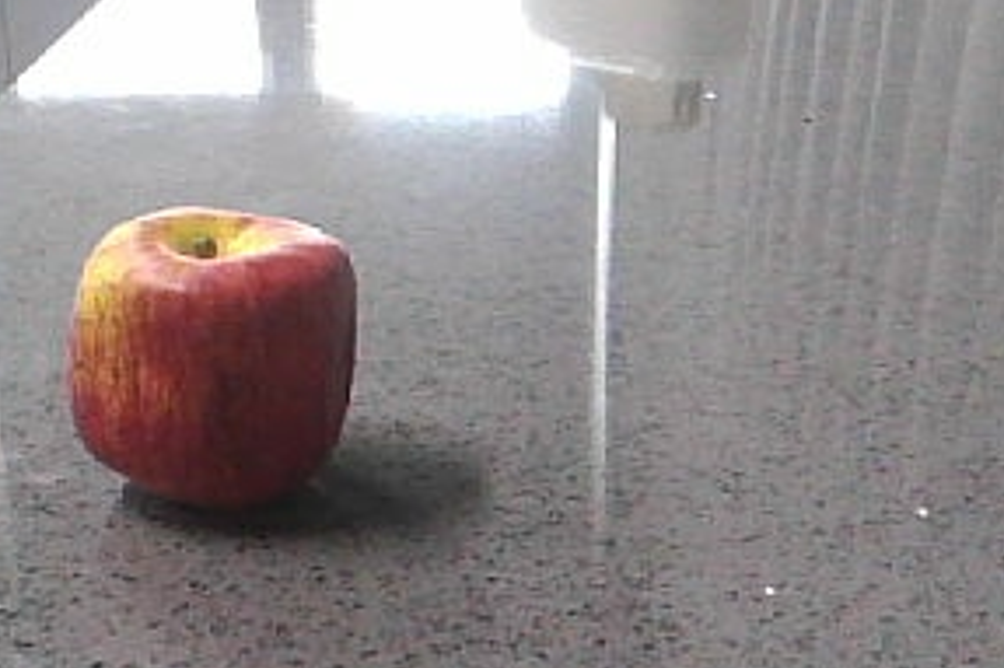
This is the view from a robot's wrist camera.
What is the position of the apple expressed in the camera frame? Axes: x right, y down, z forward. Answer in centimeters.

(-5.7, -1.4, 39.2)

